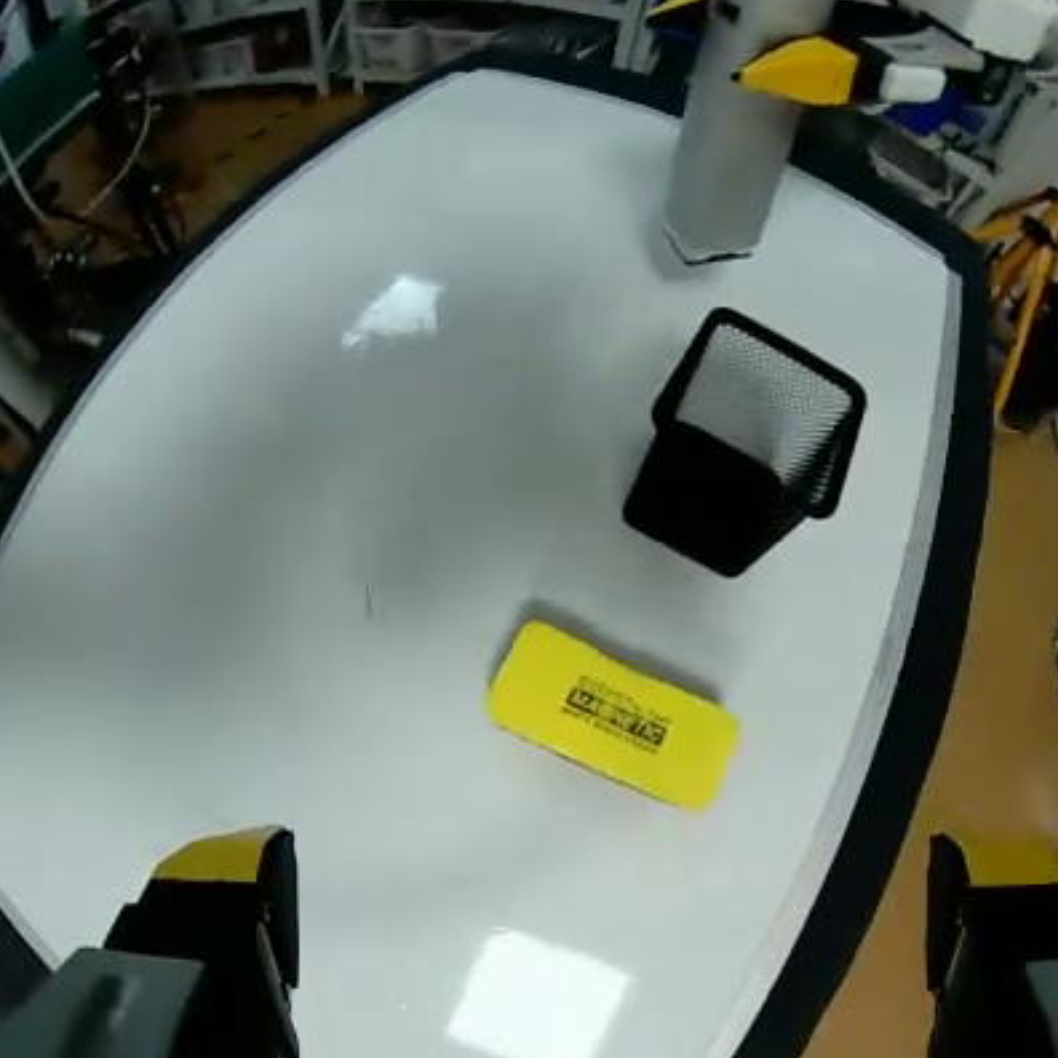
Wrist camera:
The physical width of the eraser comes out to 4.8 centimetres.
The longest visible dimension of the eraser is 11.0 centimetres.
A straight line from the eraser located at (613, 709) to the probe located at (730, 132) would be 27.0 centimetres long.
